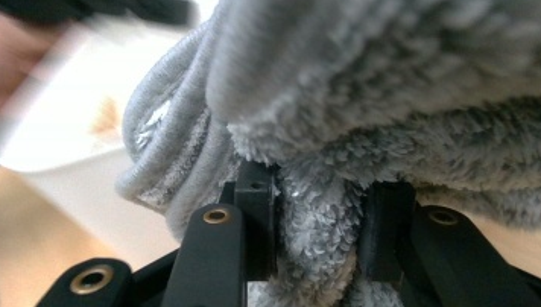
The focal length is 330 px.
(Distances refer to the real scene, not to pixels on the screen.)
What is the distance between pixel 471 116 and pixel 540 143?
14mm

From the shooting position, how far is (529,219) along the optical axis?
0.257 feet

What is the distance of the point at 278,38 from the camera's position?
6.1 cm

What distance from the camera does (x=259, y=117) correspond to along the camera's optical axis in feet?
0.247

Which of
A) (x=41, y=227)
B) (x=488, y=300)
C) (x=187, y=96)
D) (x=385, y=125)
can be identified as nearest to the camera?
(x=488, y=300)

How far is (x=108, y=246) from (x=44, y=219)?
0.107 metres

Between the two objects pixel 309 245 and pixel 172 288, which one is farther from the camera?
pixel 309 245

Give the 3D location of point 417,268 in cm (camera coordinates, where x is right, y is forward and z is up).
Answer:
(3.0, 6.6, -2.3)

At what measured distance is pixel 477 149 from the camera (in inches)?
2.65

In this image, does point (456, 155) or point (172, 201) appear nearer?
point (456, 155)

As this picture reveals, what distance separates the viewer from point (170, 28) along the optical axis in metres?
0.246

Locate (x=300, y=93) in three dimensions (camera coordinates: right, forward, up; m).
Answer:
(0.006, 0.066, 0.012)

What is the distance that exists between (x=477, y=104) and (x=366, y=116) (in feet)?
0.066

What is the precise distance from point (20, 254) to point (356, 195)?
13.76 inches

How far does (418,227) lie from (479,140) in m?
0.022

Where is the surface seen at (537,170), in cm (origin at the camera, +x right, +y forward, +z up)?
(5.5, 6.7, -0.4)

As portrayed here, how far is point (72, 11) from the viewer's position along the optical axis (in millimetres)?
209

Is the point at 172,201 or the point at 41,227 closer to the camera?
the point at 172,201

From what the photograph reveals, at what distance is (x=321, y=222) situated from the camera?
0.079 m

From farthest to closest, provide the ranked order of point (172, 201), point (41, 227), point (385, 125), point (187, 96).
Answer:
point (41, 227)
point (172, 201)
point (187, 96)
point (385, 125)

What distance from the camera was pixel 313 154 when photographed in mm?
78

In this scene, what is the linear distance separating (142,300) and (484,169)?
7.5cm

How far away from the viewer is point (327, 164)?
0.077m
